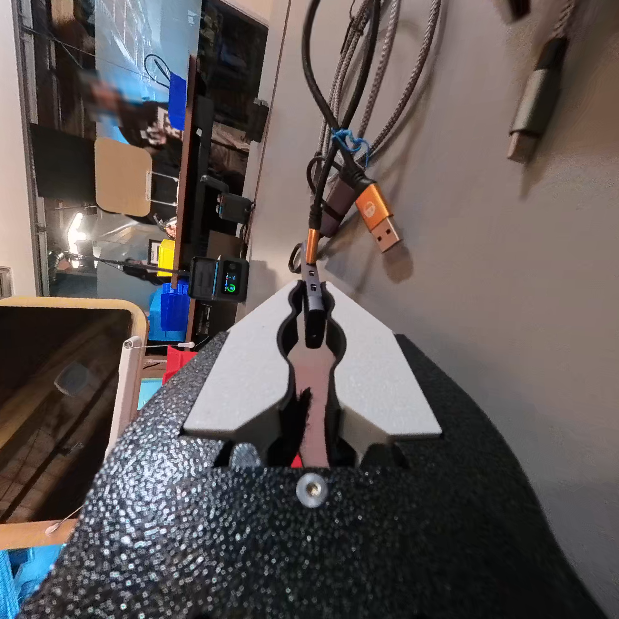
what's the real distance the spot at (30, 590) to the slim grey hub at (313, 303) -> 782.6 centimeters
Estimate the camera's range to the grey table at (502, 335). -> 8.5 centimeters
Find the distance between the orange usb-a plug at (378, 219) and the camera. -> 12.1 centimeters
Tell me which of the spot at (517, 291) and the slim grey hub at (313, 303) sits nearer to the lens. -> the spot at (517, 291)
How much greater is the camera distance to the orange usb-c plug at (313, 246) than to the spot at (584, 608)? -> 11.2 centimeters
